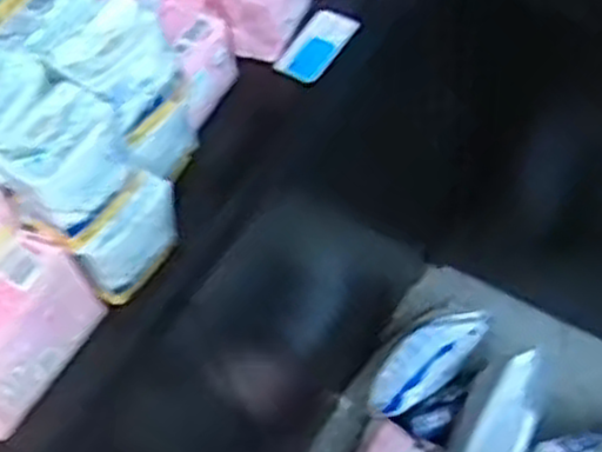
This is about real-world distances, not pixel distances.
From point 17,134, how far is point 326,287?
0.900 metres

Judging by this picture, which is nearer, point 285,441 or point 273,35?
point 273,35

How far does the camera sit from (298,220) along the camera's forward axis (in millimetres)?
1446

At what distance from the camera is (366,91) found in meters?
1.240

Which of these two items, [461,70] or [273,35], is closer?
[273,35]

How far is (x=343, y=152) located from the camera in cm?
134.0

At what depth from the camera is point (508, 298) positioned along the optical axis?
1.442 metres

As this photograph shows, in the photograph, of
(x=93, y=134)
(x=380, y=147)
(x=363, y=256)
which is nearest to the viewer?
(x=93, y=134)

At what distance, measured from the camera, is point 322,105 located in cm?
128.2

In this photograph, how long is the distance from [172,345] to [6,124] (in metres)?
0.847

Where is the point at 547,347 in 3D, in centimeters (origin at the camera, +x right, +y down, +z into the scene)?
(38.4, 19.0, 141.9)

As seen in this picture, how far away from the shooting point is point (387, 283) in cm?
151.4

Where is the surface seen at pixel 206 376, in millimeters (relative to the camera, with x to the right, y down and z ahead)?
(-150, 238, 1444)

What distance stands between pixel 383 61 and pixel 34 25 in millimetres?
598

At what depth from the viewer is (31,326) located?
656mm

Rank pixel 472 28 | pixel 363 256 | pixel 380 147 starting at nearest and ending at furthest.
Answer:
1. pixel 472 28
2. pixel 380 147
3. pixel 363 256

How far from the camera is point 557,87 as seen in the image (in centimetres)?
111.0

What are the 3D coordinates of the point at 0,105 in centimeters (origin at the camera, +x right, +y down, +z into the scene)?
(-21.0, -8.4, 63.4)

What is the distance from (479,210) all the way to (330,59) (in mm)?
588

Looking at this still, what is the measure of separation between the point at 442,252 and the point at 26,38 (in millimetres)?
911

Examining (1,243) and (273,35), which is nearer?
(1,243)

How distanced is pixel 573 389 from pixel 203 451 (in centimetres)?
58.2

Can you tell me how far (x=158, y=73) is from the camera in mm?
685
